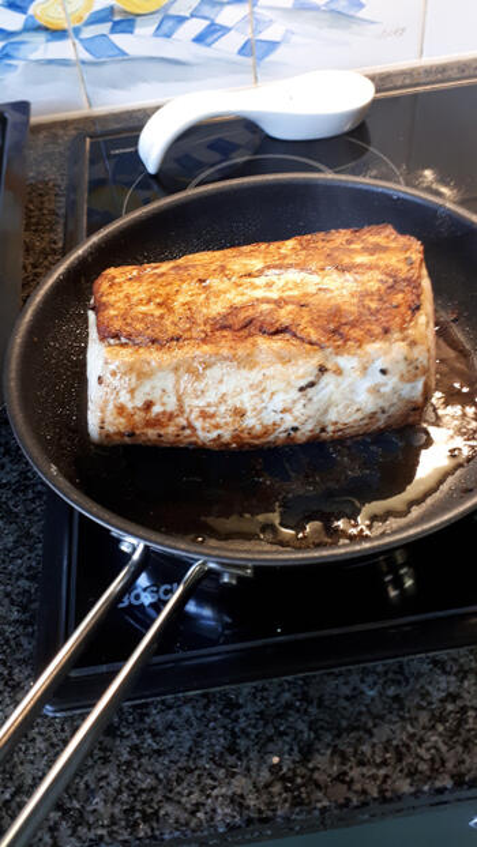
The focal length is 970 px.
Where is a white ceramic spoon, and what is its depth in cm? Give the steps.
Pixel: (266, 109)
Edges: (141, 134), (372, 93)
Size in pixels = √((372 − 141)² + (134 − 93)²) = 235 px
Physical size ≈ 19.0 cm
Distance from the camera = focal length × physical size ÷ size in pixels = 970 × 19.0 ÷ 235 = 78.4 cm
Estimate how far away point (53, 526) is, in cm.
55.0
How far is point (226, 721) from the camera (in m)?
0.479
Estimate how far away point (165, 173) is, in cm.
79.4
